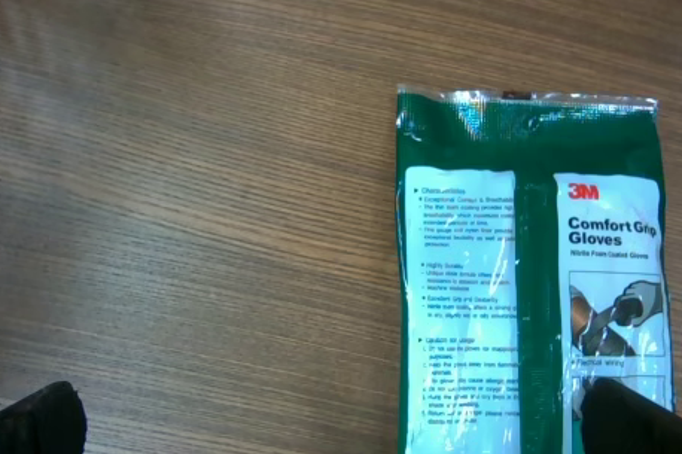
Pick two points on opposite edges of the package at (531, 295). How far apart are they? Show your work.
Real size ≈ 12.7 cm
Edges: (404, 296), (666, 295)
Apparent size = √((666 - 404)² + (296 - 295)²) = 262 px
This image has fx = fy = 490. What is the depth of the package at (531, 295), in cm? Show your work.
Depth = focal length · real size / apparent size = 490 · 12.7 / 262 = 23.8 cm
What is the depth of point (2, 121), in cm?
23.4
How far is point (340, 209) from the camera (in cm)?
23.8
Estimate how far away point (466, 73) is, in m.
0.250
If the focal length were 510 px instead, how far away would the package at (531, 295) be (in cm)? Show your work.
Depth = focal length · real size / apparent size = 510 · 12.7 / 262 = 24.7 cm
